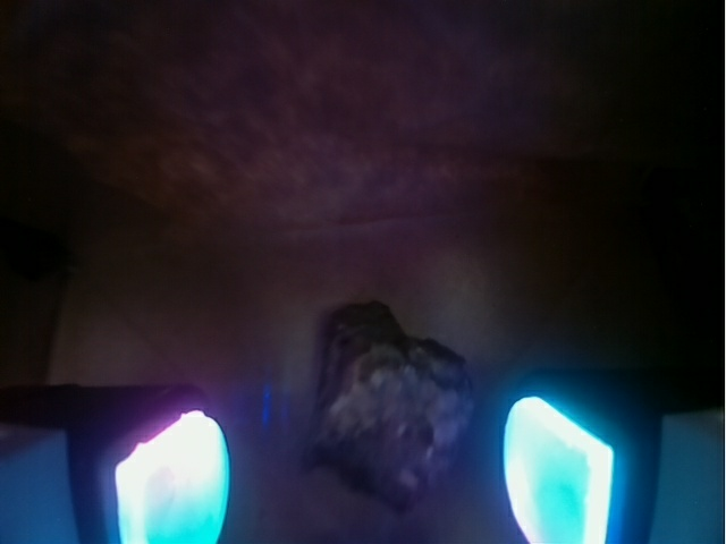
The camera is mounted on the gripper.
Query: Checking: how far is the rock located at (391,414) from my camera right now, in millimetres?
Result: Somewhere near 66 mm.
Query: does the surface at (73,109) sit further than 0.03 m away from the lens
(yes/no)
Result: yes
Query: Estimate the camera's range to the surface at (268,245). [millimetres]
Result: Maybe 99 mm.
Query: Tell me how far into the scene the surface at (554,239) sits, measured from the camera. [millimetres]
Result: About 101 mm.
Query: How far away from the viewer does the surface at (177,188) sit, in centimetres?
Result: Its depth is about 8.7 cm.
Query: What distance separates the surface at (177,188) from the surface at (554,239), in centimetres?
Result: Around 9.8 cm.
